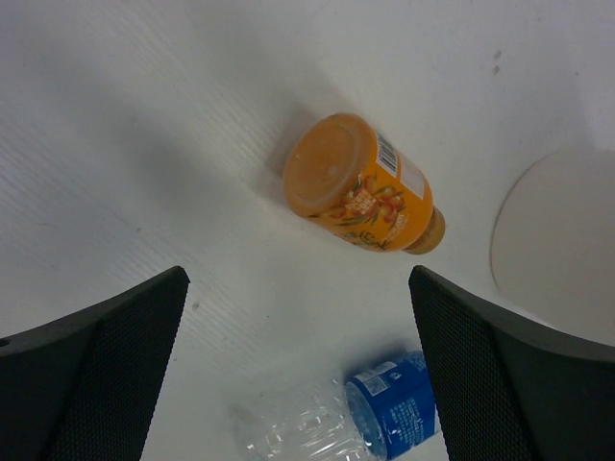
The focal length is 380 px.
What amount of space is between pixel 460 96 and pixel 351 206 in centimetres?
16.3

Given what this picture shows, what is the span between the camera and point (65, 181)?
197 mm

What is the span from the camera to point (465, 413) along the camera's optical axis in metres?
0.096

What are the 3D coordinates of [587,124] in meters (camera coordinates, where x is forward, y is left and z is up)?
(0.348, -0.257, 0.103)

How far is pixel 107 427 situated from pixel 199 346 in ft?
0.541

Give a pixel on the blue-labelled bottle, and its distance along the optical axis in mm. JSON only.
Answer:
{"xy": [384, 418], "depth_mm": 265}

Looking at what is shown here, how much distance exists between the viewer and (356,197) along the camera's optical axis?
0.601ft

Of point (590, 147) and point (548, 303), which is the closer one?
point (548, 303)

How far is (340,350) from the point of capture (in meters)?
0.300

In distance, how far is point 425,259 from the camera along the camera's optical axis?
311mm

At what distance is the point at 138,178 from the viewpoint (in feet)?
0.690

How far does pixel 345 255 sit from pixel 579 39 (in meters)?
0.275

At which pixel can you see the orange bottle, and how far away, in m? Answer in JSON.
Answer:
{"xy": [360, 182], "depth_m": 0.180}

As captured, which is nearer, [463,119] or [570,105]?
[463,119]

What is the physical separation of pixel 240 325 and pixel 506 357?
206mm

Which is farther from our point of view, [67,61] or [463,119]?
[463,119]

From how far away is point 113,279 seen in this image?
0.219 meters

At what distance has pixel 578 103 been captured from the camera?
0.336 m

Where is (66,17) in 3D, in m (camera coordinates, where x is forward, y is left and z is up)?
(0.180, 0.120, 0.105)
